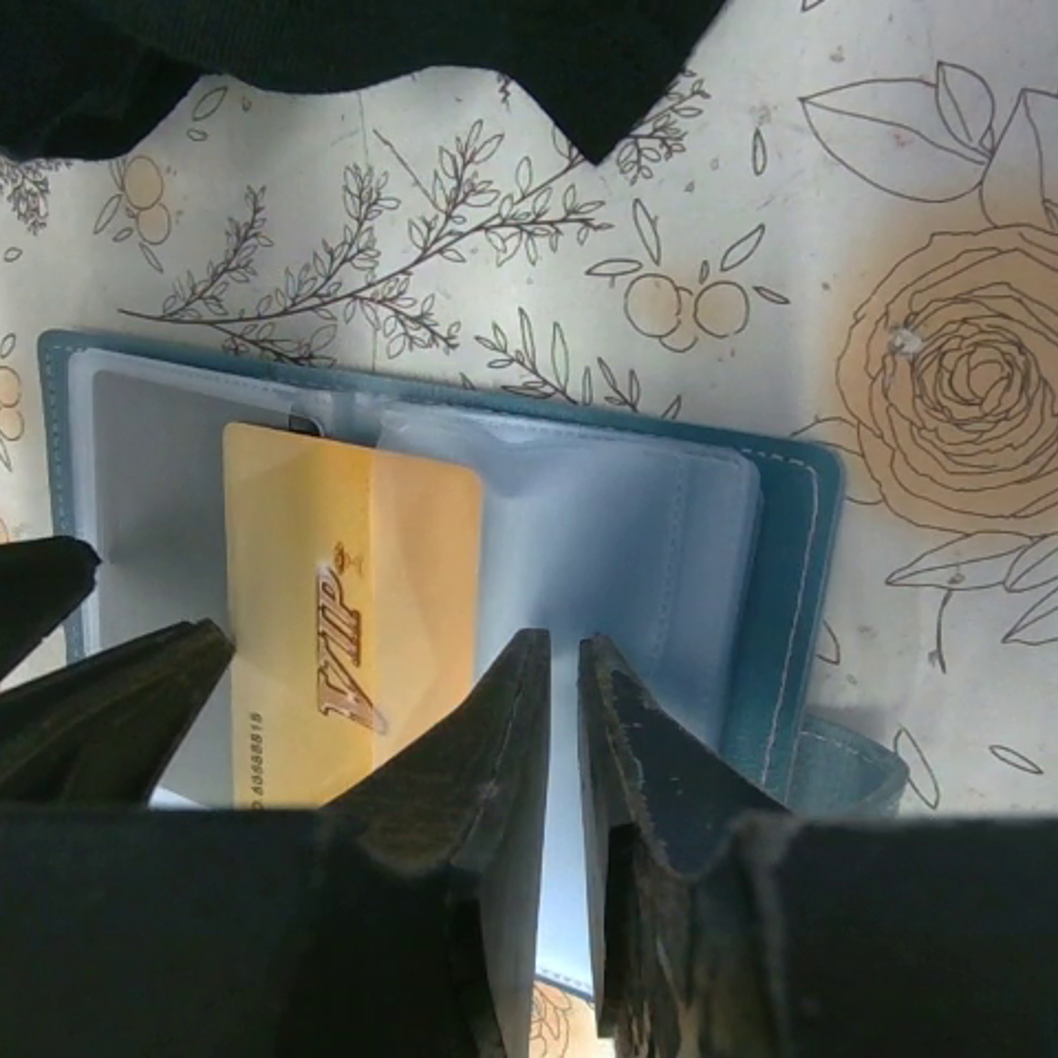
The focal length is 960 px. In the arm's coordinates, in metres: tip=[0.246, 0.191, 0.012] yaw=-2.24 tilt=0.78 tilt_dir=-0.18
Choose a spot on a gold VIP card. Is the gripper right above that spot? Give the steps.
Gold VIP card: pixel (355, 519)
Where the gripper would land: (568, 653)
Error right in the image ≈ -0.037 m
Error up in the image ≈ 0.019 m
Image right, in the arm's axes = (cos(yaw), sin(yaw)) = (cos(-2.24), sin(-2.24)) = (-0.620, -0.784)
Image up, in the arm's axes = (-sin(yaw), cos(yaw)) = (0.784, -0.620)
Move = error right × image right + error up × image up = -0.037 × (-0.620, -0.784) + 0.019 × (0.784, -0.620) = (0.038, 0.017) m
Target = tip + move = (0.246, 0.191) + (0.038, 0.017) = (0.284, 0.208) m
Length of the move = √(0.038² + 0.017²) = 0.042 m
Lined up (within 0.02 m)? 0.042 ≥ 0.02, so no
